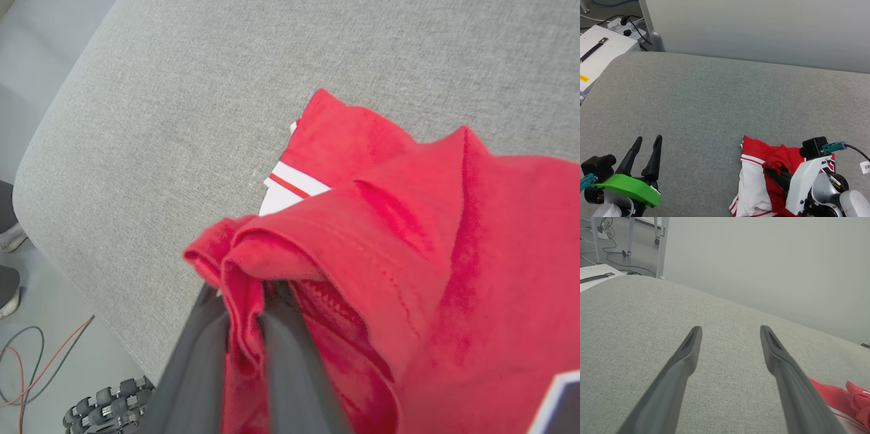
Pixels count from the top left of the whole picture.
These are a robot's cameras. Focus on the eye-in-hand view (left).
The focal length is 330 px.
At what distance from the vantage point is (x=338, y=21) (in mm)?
227

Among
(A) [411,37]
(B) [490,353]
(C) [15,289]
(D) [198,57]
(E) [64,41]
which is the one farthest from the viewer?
(E) [64,41]

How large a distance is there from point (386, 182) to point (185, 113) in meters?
0.193

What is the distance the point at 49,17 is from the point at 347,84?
195.5cm

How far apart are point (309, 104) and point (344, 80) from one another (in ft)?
0.099

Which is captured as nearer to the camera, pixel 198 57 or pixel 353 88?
pixel 353 88

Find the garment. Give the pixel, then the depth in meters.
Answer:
[476,251], 0.142 meters

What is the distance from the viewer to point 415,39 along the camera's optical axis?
0.200 metres

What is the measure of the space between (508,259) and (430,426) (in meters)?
0.071

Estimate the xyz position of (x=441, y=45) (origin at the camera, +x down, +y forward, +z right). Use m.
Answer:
(-0.093, 0.193, 0.081)

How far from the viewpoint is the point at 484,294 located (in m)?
0.139

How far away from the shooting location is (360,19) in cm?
22.0

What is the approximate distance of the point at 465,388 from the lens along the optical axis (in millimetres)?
135

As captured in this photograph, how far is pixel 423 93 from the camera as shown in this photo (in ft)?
0.614

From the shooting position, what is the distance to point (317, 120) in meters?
0.193

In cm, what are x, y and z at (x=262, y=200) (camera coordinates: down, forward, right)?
(-1.0, 20.6, -1.8)

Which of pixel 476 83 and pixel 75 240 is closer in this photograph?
pixel 476 83

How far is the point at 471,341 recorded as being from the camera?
0.451ft
